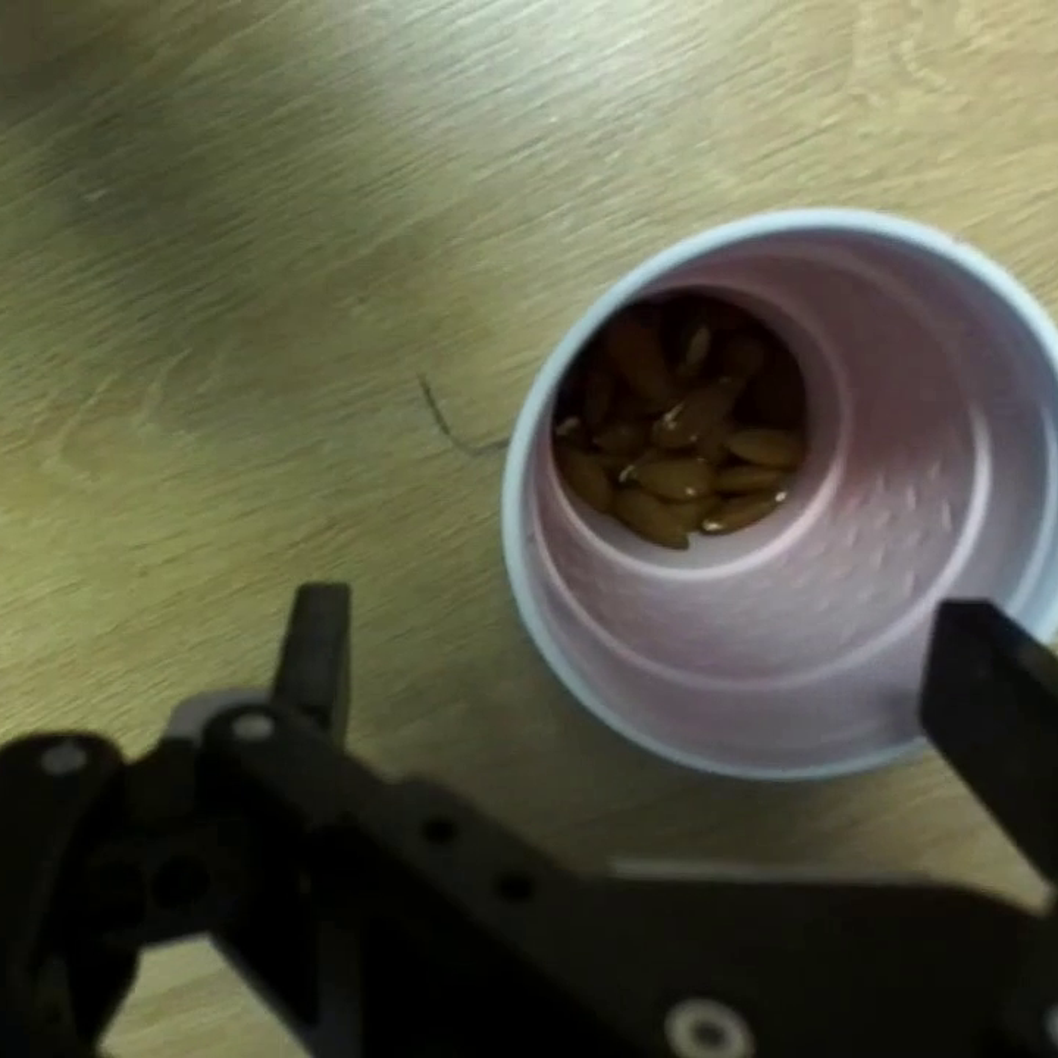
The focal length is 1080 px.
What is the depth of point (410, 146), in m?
0.285
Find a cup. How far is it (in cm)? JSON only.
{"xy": [735, 644], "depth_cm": 24.2}
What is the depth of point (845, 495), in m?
0.262
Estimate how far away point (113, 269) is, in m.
0.297
